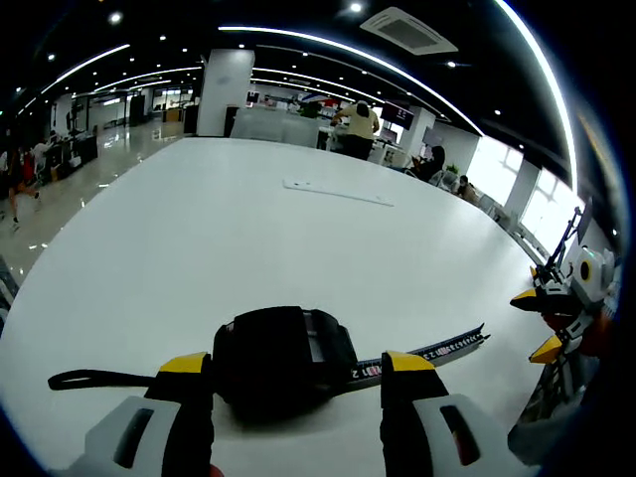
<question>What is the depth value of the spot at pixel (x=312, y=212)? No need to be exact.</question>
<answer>15 in from the camera.</answer>
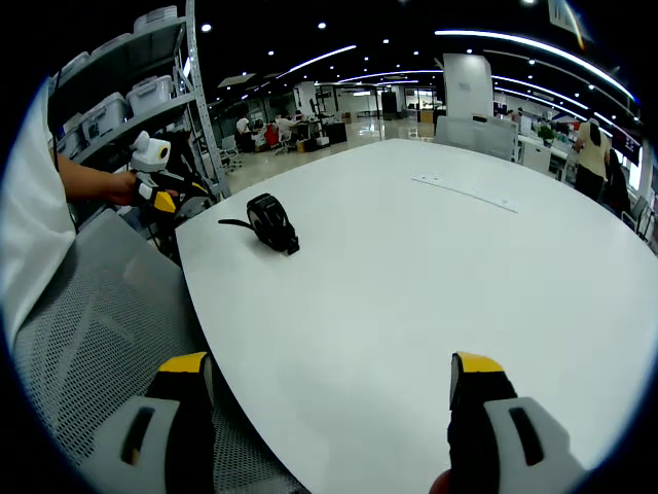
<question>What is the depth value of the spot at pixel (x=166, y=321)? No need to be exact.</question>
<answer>9 in from the camera.</answer>
